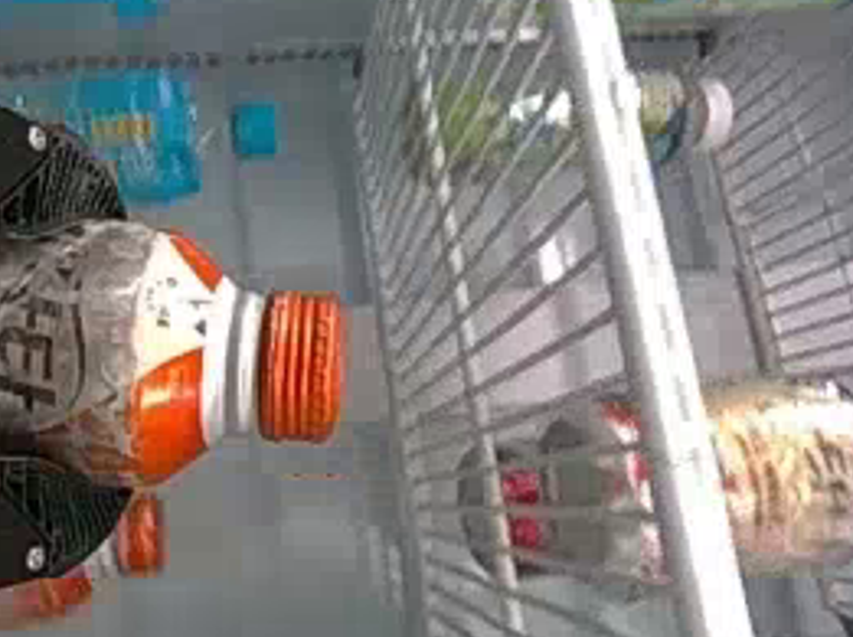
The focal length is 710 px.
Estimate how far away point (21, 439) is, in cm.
13.7
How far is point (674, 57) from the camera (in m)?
0.571
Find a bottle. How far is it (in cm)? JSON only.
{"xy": [73, 347], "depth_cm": 12.8}
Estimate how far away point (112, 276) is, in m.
0.131
